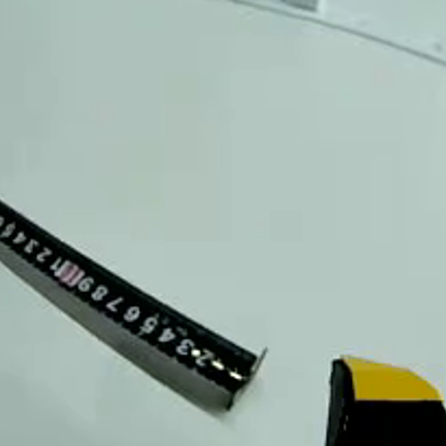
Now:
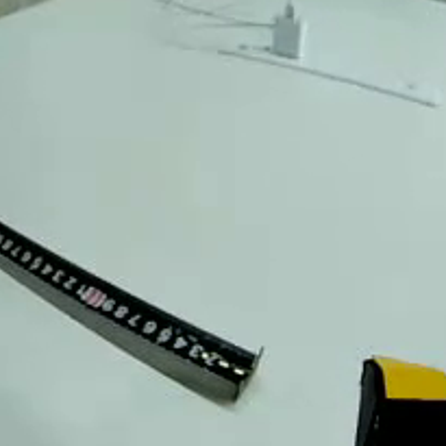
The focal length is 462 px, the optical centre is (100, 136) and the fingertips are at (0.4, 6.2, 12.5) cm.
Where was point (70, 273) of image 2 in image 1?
[45, 243]
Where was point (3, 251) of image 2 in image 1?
out of view
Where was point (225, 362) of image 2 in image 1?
[219, 362]
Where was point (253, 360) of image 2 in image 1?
[253, 362]
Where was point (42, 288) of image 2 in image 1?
[13, 259]
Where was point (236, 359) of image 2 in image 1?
[233, 360]
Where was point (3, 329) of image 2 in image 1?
out of view
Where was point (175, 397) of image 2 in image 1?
[157, 399]
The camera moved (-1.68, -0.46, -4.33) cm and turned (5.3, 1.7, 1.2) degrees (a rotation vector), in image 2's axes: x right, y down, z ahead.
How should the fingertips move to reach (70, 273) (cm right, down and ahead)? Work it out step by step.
Match in image 1: (45, 243)
Lens distortion: small
Corrected for the turn = (45, 243) rotated by (-5.3, -1.7, -1.2) degrees = (32, 291)
Disparity in x = 32 - 70 = -38 px
Pixels from centre = 32 - 100 = -68 px
Depth = (focal length * move right - pixels from centre * move ahead) / disparity = (462 * (-1.68) - (-68) * (-4.33)) / (-38) = (-776.16 - 294.44) / (-38) = -1070.6 / (-38) = 28.2 cm
Right of the camera ≈ -1.9 cm
Down from the camera ≈ 8.6 cm
Offset = (right, down, depth) - fingertips = (-1.9, 8.6, 28.2) - (0.4, 6.2, 12.5) = (-2.3, 2.4, 15.7) cm
Between the fingers? no
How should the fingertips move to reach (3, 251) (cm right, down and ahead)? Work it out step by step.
Match in image 1: out of view, so can't triangulate
Depth by eye ≈ 30.4 cm
Right of the camera ≈ -6.6 cm
Down from the camera ≈ 7.9 cm
Offset = (right, down, depth) - fingertips = (-6.6, 7.9, 30.4) - (0.4, 6.2, 12.5) = (-7.0, 1.7, 17.9) cm
Between the fingers? no
